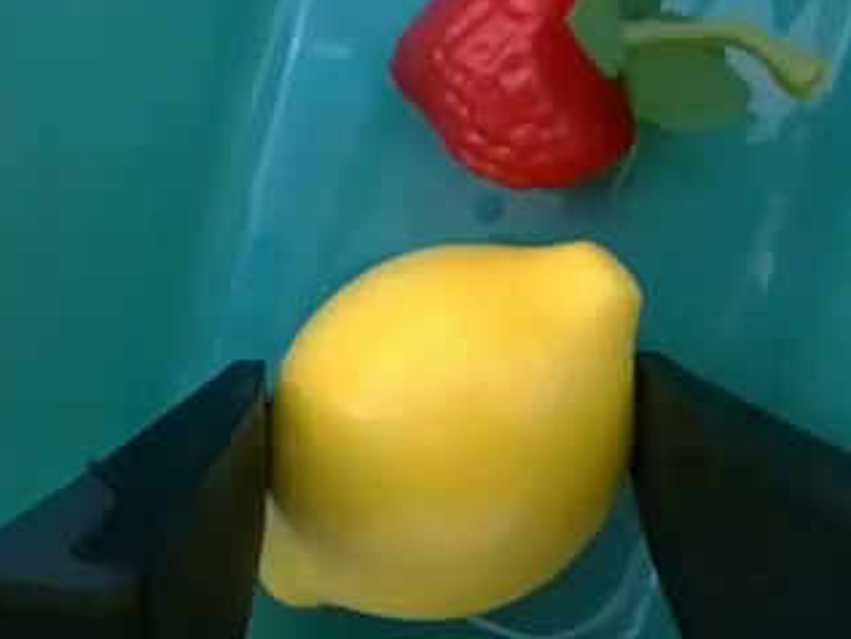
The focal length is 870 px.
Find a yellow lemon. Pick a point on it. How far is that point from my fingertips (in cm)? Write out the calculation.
Where the fingertips would meet: at (449, 393), depth ~ 10.9 cm
Yellow lemon: at (452, 414), depth ~ 9.2 cm
Ahead = object depth - fingertip depth = 9.2 - 10.9 = -1.7 cm
Right of the fingertips ~ -0.1 cm
Down from the fingertips ~ -0.1 cm
Straight-line distance = sqrt(ahead**2 + right**2 + down**2) = sqrt((-1.7)**2 + (-0.1)**2 + (-0.1)**2) = 1.7 cm
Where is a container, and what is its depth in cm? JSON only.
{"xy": [165, 159], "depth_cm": 13.0}
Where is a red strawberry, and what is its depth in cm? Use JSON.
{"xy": [548, 57], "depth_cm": 10.8}
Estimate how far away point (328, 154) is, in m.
0.131
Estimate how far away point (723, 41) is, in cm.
10.1
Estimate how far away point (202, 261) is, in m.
0.137
